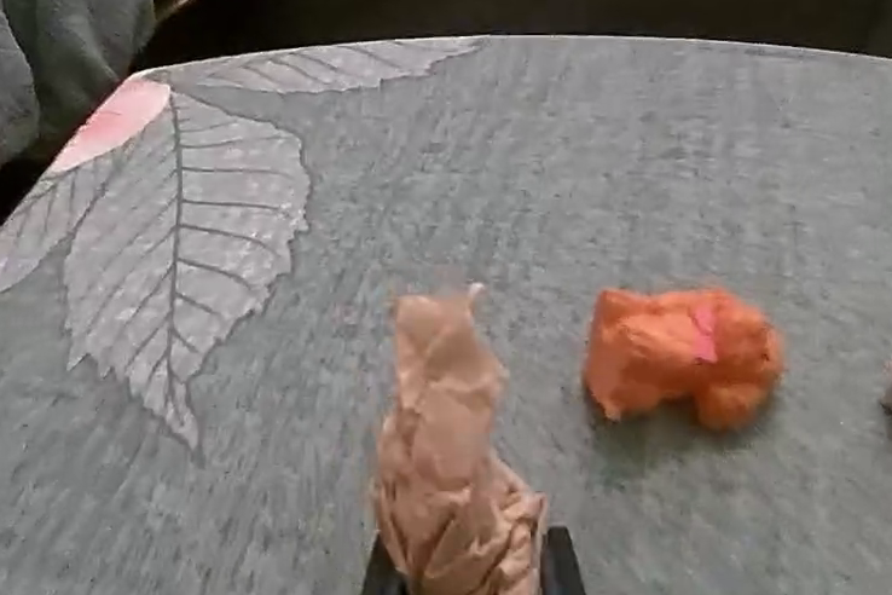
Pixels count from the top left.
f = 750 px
Input: Answer right or left: where is the orange crumpled wrapper relative to the crumpled brown paper at x=450, y=410 in the photo?
Output: right
Input: Robot gripper fingers open to 4.9 cm: is the orange crumpled wrapper narrow enough to fit between them? Reply YES or NO.
Output: YES.
